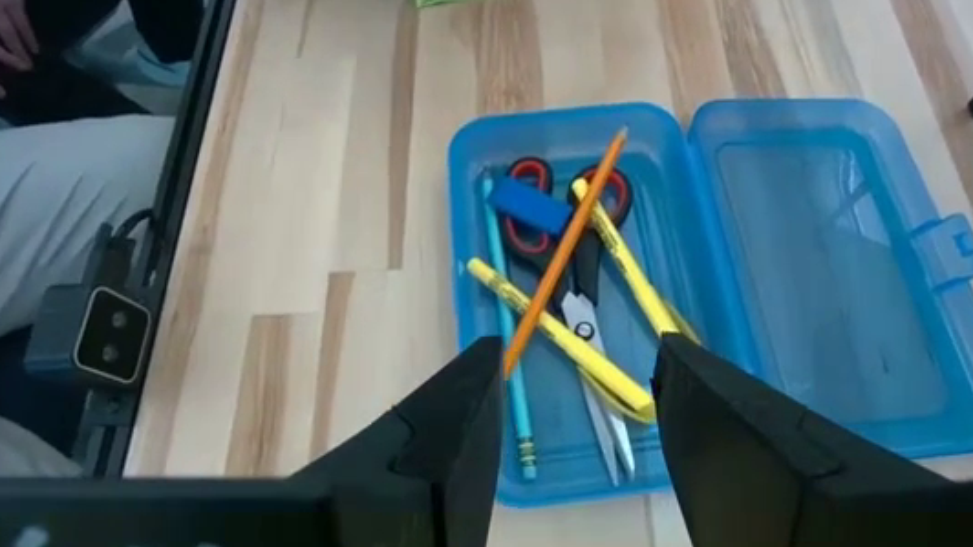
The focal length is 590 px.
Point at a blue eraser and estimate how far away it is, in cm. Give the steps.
Location: (520, 200)
Edges: (493, 190), (567, 222)
Size in the image = √((567 - 493)² + (222 - 190)²) = 81 px
Actual size ≈ 4.9 cm
Depth = focal length × actual size / size in the image = 590 × 4.9 / 81 = 35.7 cm
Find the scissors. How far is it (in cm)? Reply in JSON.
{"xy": [531, 244], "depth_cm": 34.9}
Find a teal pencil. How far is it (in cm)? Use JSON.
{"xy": [520, 405], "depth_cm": 31.3}
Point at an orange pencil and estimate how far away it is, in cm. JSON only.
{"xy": [580, 218], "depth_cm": 34.4}
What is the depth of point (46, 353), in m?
0.28
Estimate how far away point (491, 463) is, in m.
0.09
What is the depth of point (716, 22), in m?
0.44
